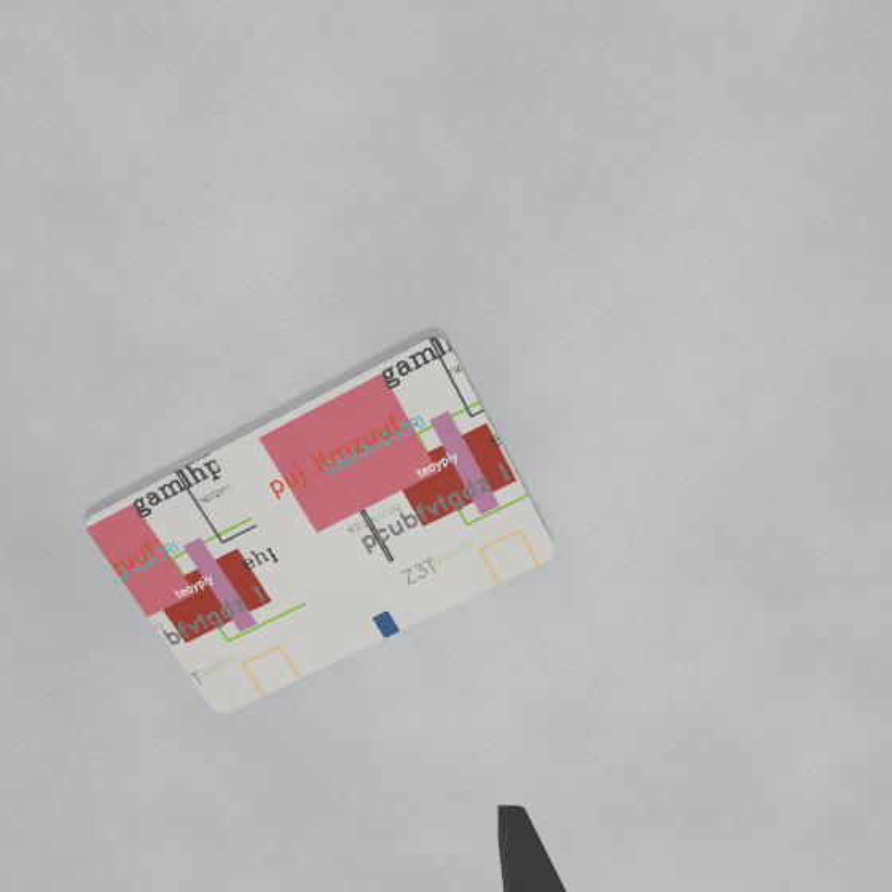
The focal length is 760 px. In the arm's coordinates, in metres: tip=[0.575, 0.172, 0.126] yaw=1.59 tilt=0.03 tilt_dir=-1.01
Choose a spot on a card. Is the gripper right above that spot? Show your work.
Card: pixel (325, 529)
Where the gripper would land: (292, 591)
Error right in the picture ≈ 0.008 m
Error up in the picture ≈ 0.015 m
Picture right, in the arm's axes = (cos(yaw), sin(yaw)) = (cos(1.59), sin(1.59)) = (-0.019, 1.000)
Picture up, in the arm's axes = (-sin(yaw), cos(yaw)) = (-1.000, -0.019)
Move = error right × picture right + error up × picture up = 0.008 × (-0.019, 1.000) + 0.015 × (-1.000, -0.019) = (-0.015, 0.008) m
New position = tip + move = (0.575, 0.172) + (-0.015, 0.008) = (0.560, 0.180) m
Distance to move = √((-0.015)² + 0.008²) = 0.017 m
Lined up (within 0.02 m)? 0.017 < 0.02, so yes
